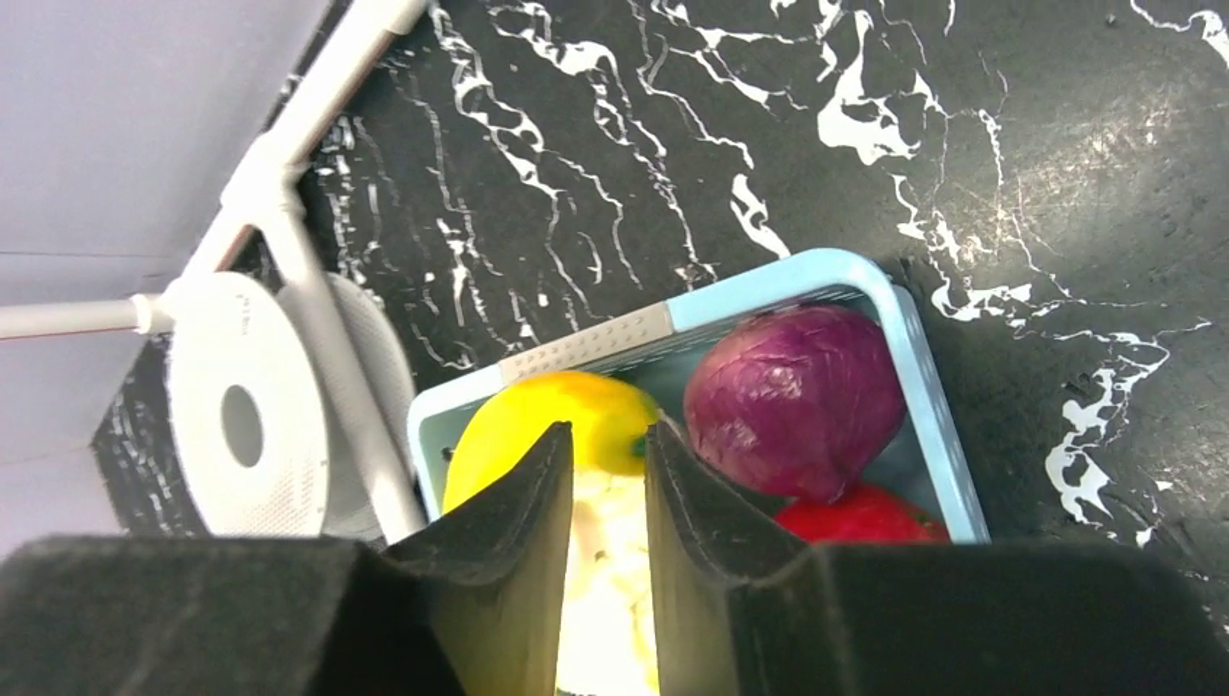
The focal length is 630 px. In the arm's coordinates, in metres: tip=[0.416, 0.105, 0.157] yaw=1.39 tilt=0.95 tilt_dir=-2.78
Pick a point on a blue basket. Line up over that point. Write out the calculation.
Blue basket: pixel (651, 344)
Going straight down, the gripper lands at: (729, 396)
Error right in the image ≈ -0.028 m
Error up in the image ≈ 0.016 m
Image right, in the arm's axes = (cos(yaw), sin(yaw)) = (cos(1.39), sin(1.39)) = (0.180, 0.984)
Image up, in the arm's axes = (-sin(yaw), cos(yaw)) = (-0.984, 0.180)
Move = error right · image right + error up · image up = -0.028 · (0.180, 0.984) + 0.016 · (-0.984, 0.180) = (-0.021, -0.025) m
New position = tip + move = (0.416, 0.105) + (-0.021, -0.025) = (0.395, 0.080) m
Length of the move = √((-0.021)² + (-0.025)²) = 0.033 m
Lined up before moving (within 0.02 m)? 0.033 ≥ 0.02, so no
